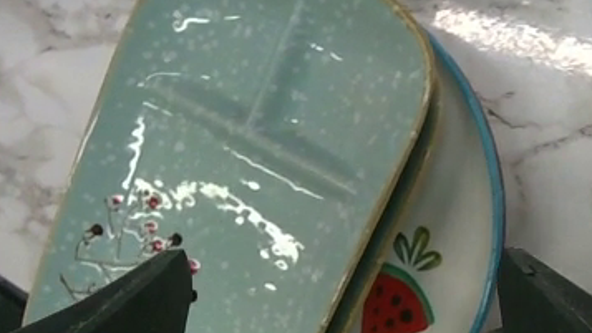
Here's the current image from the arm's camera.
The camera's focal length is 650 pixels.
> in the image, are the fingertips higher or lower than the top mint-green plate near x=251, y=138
lower
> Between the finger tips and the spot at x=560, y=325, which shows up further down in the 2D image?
the spot at x=560, y=325
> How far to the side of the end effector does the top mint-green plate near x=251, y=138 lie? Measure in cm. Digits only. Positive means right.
-4.0
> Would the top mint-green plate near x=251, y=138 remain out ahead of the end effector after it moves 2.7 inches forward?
yes
